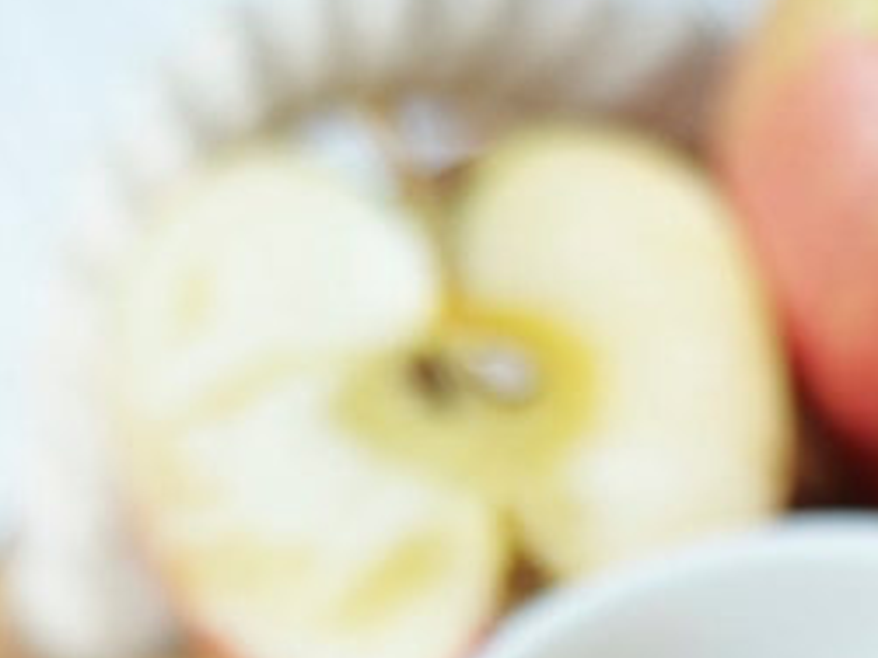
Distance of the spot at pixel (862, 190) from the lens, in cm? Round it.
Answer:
45 cm
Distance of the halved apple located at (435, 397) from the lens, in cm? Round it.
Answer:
47 cm
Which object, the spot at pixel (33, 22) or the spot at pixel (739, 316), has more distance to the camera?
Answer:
The spot at pixel (33, 22)
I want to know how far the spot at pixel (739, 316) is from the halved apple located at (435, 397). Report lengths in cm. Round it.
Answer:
3 cm
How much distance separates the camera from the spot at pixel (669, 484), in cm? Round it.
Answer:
46 cm
